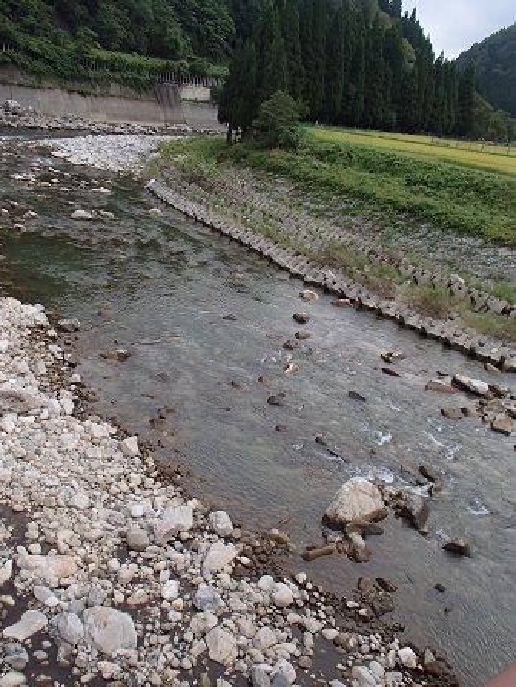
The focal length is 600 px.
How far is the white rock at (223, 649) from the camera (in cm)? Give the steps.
Endpoints: (221, 628), (221, 665)
Actual span ≈ 33.7 cm
Span in the image = 665 - 628 = 37 px
Depth = focal length * actual span / span in the image = 600 * 33.7 / 37 = 546.5 cm
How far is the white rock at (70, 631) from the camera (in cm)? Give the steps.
Endpoints: (70, 612), (70, 644)
Actual span ≈ 28.6 cm
Span in the image = 644 - 612 = 32 px
Depth = focal length * actual span / span in the image = 600 * 28.6 / 32 = 536.2 cm
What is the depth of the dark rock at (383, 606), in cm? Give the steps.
Endpoints: (378, 592), (389, 612)
Actual span ≈ 24.2 cm
Span in the image = sqrt((389 - 378)^2 + (612 - 592)^2) = 23 px
Depth = focal length * actual span / span in the image = 600 * 24.2 / 23 = 631.3 cm
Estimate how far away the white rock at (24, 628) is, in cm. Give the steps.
Endpoints: (4, 638), (41, 612)
Actual span ≈ 39.9 cm
Span in the image = sqrt((41 - 4)^2 + (638 - 612)^2) = 45 px
Depth = focal length * actual span / span in the image = 600 * 39.9 / 45 = 532.0 cm
